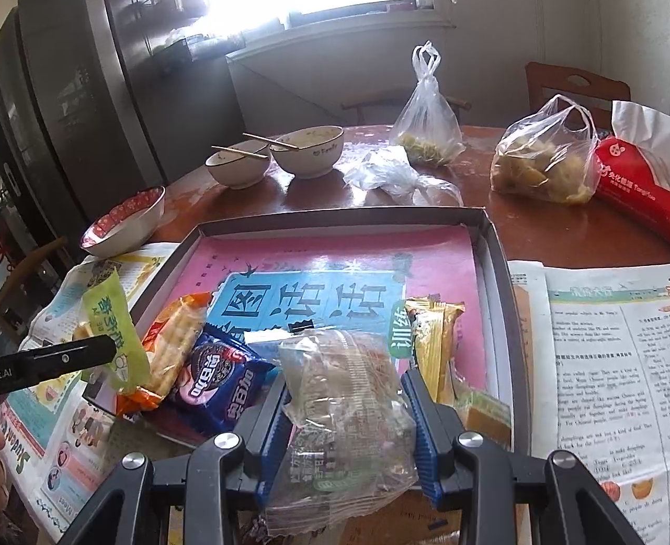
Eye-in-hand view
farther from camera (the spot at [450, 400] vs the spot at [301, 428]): the spot at [450, 400]
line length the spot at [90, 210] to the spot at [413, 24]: 1393 mm
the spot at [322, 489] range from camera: 75 mm
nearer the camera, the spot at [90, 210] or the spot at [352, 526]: the spot at [352, 526]
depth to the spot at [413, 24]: 902 mm
